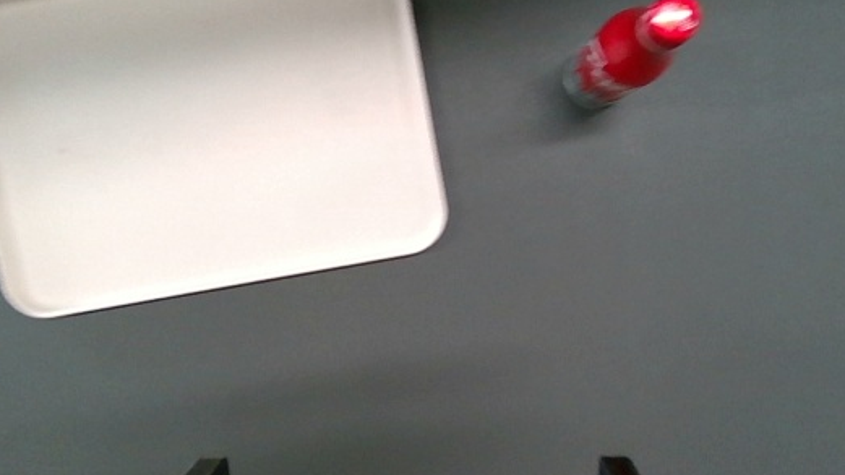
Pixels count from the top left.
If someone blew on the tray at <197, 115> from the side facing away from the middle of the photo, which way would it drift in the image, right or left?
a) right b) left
a
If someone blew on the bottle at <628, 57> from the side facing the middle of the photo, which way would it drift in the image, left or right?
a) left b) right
b
